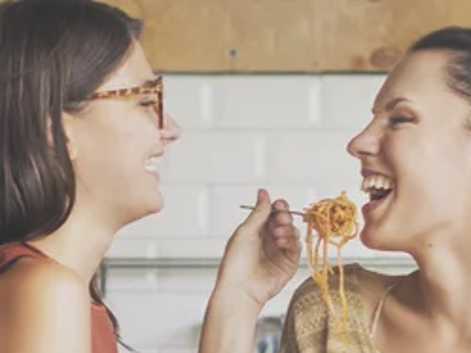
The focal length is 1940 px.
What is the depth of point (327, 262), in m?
3.37
